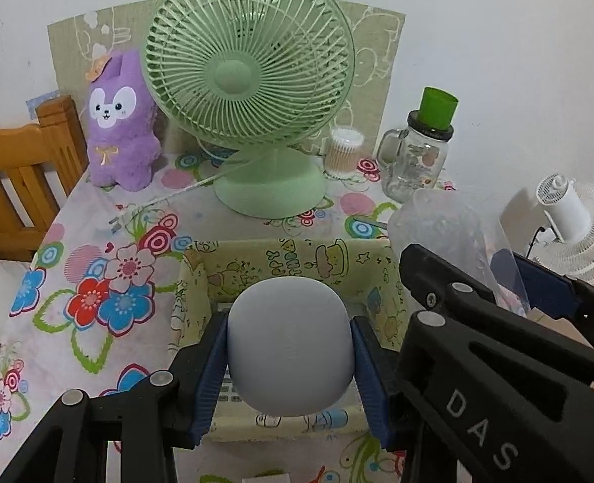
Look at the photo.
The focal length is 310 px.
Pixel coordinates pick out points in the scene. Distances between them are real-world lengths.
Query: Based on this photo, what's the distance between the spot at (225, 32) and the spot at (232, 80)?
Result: Roughly 4.6 centimeters in a straight line.
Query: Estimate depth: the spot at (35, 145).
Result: I'd estimate 41.7 centimeters.
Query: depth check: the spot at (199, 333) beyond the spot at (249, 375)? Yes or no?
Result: yes
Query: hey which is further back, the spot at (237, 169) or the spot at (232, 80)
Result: The spot at (237, 169) lies farther out.
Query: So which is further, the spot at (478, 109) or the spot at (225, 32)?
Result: That's the spot at (478, 109).
